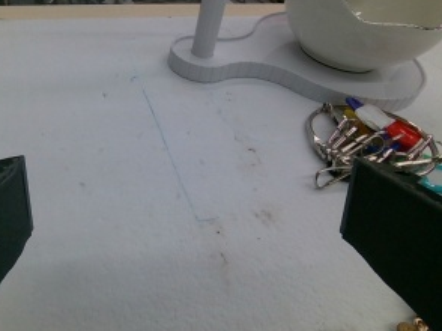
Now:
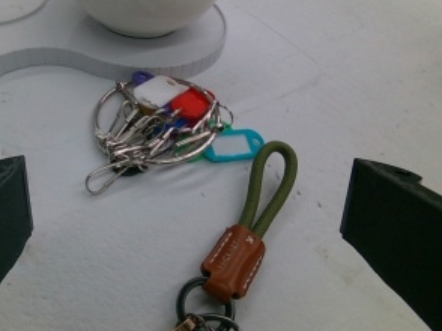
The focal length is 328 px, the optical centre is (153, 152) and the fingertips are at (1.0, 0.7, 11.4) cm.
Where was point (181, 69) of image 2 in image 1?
[384, 103]
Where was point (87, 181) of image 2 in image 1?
[317, 177]
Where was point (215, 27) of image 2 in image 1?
[413, 73]
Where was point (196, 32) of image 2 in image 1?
[392, 74]
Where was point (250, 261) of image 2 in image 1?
out of view
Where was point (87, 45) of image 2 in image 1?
[299, 68]
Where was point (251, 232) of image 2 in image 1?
out of view
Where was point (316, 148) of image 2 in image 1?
out of view
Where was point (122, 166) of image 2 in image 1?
[344, 171]
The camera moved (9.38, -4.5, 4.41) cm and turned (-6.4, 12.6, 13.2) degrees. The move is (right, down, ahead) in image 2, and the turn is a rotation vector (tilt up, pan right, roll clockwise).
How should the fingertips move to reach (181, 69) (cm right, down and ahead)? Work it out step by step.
Same point in image 1: (384, 103)
Lens distortion: small
Corrected for the turn = (384, 103) rotated by (6.4, -12.6, -13.2) degrees = (276, 33)
Parallax in x = 276 - 181 = 95 px
Pixels from centre = 276 - 153 = 123 px
Depth = (focal length · move right - pixels from centre · move ahead) / parallax = (328 · 9.38 - 123 · 4.41) / 95 = (3076.64 - 542.43) / 95 = 2534.21 / 95 = 26.7 cm
Right of the camera = (x - centre x) · depth / focal length = (181 - 153) · 26.7 / 328 = 2.3 cm
Down from the camera = (y - centre y) · depth / focal length = (69 - 152) · 26.7 / 328 = -6.8 cm
Offset = (right, down, depth) - fingertips = (2.3, -6.8, 26.7) - (1.0, 0.7, 11.4) = (1.3, -7.5, 15.3) cm
If I closed now, would that point be between the fingertips? no
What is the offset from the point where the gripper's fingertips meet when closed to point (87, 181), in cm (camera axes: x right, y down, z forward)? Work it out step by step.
Same point in image 1: (317, 177)
Lens distortion: small
Corrected for the turn = (317, 177) rotated by (6.4, -12.6, -13.2) degrees = (233, 113)
Parallax in x = 233 - 87 = 146 px
Pixels from centre = 233 - 153 = 80 px
Depth = (focal length · move right - pixels from centre · move ahead) / parallax = (328 · 9.38 - 80 · 4.41) / 146 = (3076.64 - 352.8) / 146 = 2723.84 / 146 = 18.7 cm
Right of the camera = (x - centre x) · depth / focal length = (87 - 153) · 18.7 / 328 = -3.8 cm
Down from the camera = (y - centre y) · depth / focal length = (181 - 152) · 18.7 / 328 = 1.7 cm
Offset = (right, down, depth) - fingertips = (-3.8, 1.7, 18.7) - (1.0, 0.7, 11.4) = (-4.8, 1.0, 7.3) cm
If I closed now, would that point be between the fingertips? no
